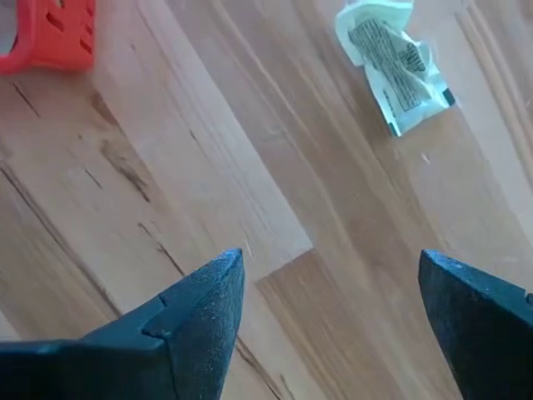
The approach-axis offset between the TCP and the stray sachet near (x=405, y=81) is seven centimetres.
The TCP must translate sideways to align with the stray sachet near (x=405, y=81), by three centimetres right.
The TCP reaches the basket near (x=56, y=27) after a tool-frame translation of nine centimetres left, seven centimetres up and three centimetres forward.
